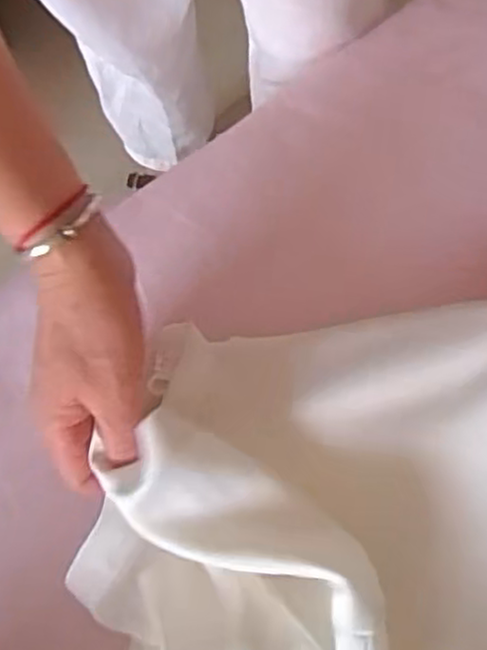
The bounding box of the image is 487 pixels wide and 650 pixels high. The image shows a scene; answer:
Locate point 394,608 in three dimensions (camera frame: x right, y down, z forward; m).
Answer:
(0.071, 0.126, 0.330)

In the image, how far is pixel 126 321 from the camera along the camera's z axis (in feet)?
1.11

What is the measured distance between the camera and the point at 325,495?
1.150 ft

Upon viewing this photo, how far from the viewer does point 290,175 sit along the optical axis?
496 mm

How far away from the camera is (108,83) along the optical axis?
2.641ft

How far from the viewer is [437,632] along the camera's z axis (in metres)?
0.32

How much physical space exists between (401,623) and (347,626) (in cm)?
2.8

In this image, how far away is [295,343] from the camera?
0.38 metres

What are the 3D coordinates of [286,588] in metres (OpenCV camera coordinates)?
(0.024, 0.124, 0.356)

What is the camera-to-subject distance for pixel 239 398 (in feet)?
1.23

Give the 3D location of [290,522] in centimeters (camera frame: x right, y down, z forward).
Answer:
(2.5, 9.1, 34.6)

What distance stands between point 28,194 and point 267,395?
0.15m

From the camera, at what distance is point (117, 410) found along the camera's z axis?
1.142ft

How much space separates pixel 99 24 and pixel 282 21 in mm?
198

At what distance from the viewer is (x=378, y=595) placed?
333 mm
